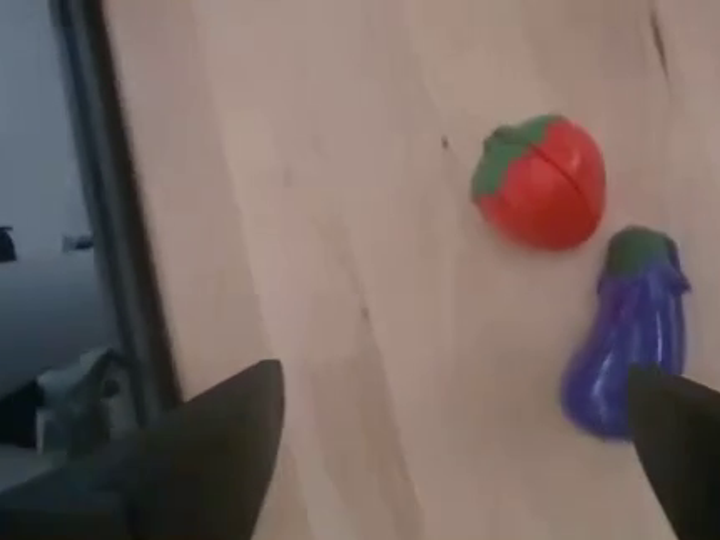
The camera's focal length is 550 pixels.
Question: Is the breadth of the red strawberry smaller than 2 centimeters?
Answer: no

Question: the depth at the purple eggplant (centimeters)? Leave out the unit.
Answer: 16.8

